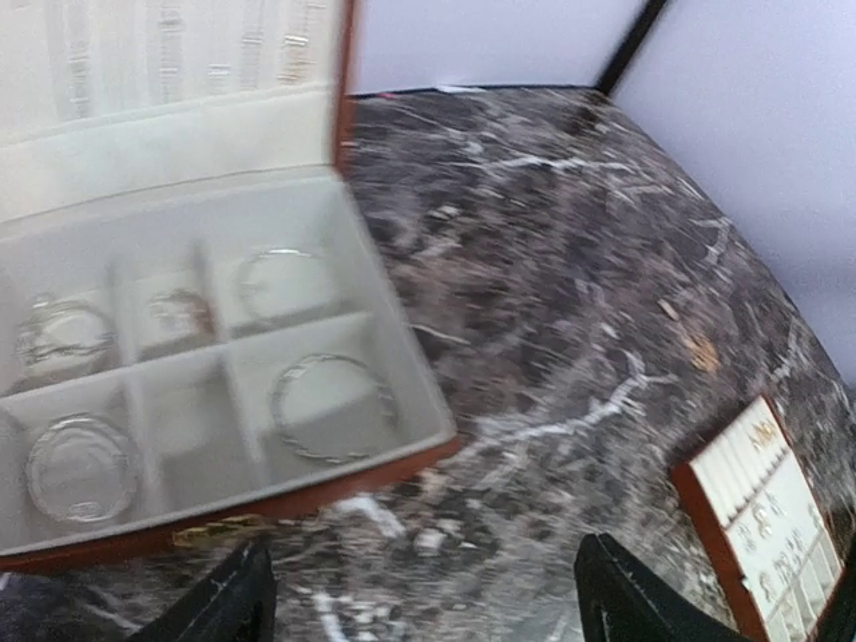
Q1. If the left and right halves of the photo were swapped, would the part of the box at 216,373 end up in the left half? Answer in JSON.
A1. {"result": "no"}

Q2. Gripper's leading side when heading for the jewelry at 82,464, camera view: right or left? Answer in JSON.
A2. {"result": "left"}

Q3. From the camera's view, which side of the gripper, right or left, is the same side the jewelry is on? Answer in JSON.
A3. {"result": "left"}

